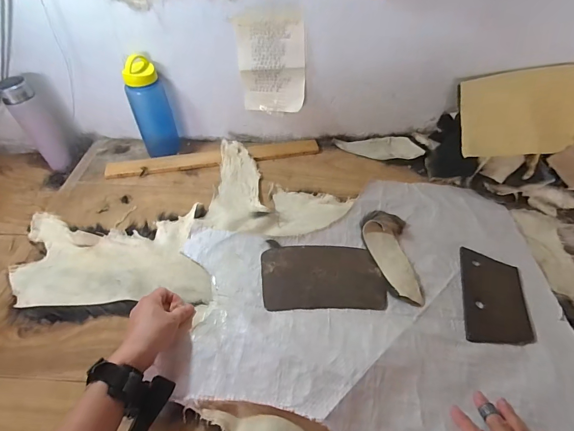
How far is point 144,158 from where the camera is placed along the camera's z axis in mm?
834

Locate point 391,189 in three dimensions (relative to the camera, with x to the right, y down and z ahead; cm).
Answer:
(21.4, -5.3, 70.1)

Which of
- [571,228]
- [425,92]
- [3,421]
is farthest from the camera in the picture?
[425,92]

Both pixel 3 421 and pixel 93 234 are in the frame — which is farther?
pixel 93 234

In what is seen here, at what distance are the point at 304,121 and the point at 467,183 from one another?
1.267ft

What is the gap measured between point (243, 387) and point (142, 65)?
24.67 inches

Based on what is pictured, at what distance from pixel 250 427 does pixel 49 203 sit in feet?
2.143

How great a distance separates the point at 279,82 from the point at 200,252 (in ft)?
1.306

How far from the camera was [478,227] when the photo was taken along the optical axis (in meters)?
0.654

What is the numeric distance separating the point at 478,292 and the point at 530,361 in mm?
115

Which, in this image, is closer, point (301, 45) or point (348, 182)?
point (301, 45)

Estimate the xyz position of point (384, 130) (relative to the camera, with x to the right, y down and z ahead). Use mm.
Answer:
(235, -204, 825)

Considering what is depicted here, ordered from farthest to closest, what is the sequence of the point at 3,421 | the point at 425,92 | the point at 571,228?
the point at 425,92
the point at 571,228
the point at 3,421

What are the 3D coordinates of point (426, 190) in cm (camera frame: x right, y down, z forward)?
(28.8, -5.2, 71.1)

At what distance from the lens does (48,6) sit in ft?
2.118

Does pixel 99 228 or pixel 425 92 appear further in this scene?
pixel 425 92

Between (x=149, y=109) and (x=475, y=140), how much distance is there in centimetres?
69.6

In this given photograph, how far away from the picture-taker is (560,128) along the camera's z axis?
0.668 metres

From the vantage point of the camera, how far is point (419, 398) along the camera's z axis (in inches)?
18.09

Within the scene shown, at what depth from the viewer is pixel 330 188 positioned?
75.7 centimetres

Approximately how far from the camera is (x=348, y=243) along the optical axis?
642mm

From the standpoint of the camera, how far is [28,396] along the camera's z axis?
0.467 m

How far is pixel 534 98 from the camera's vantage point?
632 millimetres
